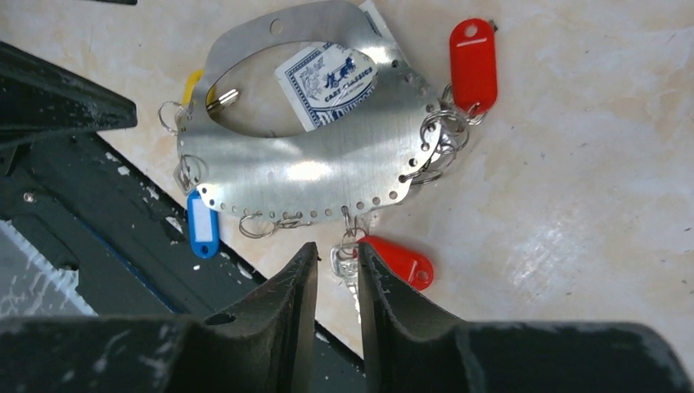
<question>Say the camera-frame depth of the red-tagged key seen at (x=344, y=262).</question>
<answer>Approximately 0.217 m</answer>
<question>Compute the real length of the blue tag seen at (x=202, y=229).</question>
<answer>Approximately 0.042 m</answer>
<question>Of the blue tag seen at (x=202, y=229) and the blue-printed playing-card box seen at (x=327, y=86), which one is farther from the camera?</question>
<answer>The blue tag</answer>
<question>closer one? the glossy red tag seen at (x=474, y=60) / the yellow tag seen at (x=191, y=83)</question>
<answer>The glossy red tag</answer>
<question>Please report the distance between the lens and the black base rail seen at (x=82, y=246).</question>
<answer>Approximately 0.279 m</answer>
